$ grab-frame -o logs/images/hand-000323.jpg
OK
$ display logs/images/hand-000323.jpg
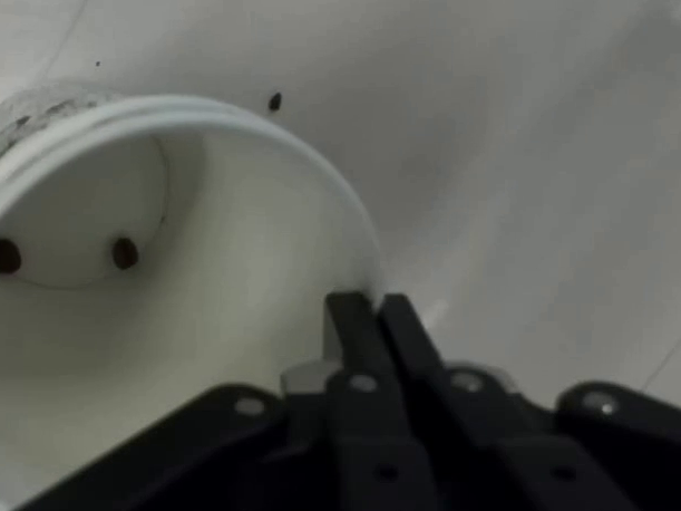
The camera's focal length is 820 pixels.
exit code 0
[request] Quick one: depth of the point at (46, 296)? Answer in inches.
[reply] 9.8 in
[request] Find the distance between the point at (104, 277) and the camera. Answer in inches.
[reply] 10.3 in
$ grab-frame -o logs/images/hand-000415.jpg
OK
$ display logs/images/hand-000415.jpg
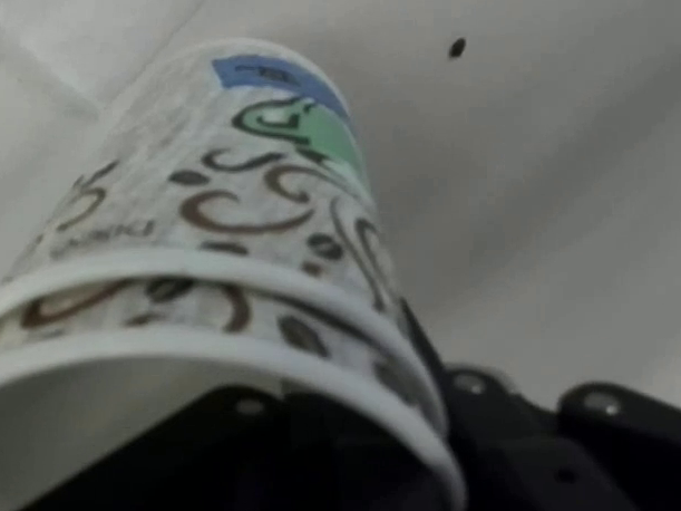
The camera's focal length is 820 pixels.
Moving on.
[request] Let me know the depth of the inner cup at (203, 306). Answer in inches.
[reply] 4.1 in
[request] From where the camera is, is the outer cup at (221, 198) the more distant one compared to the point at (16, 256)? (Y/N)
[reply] N
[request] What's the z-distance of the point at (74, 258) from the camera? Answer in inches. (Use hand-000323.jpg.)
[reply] 10.0 in
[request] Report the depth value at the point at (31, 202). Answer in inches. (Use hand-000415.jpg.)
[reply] 8.6 in
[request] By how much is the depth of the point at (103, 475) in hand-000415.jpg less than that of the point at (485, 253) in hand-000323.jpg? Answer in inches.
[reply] 9.8 in
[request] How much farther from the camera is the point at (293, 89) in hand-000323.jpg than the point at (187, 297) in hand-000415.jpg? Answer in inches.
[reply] 6.9 in
